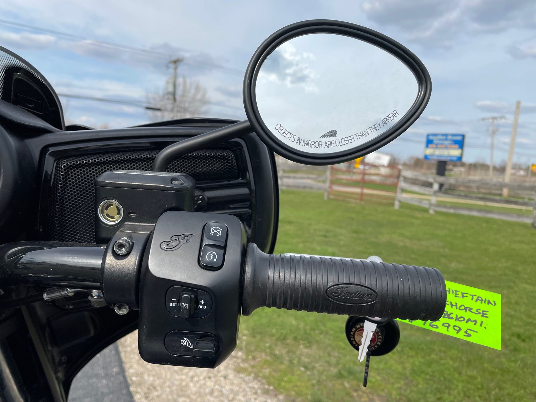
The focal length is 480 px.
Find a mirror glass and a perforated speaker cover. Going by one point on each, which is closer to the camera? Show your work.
Mirror glass: at (332, 93), depth: about 33.0 cm
Perforated speaker cover: at (90, 167), depth: about 37.6 cm
Compare the depths: 33.0 < 37.6
Closer to the camera: mirror glass
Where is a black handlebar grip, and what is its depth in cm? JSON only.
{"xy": [342, 286], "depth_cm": 27.5}
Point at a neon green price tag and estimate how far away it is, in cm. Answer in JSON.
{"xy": [468, 315], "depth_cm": 38.2}
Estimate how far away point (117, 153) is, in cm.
38.6
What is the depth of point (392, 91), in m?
0.330
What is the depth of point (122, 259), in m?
0.273
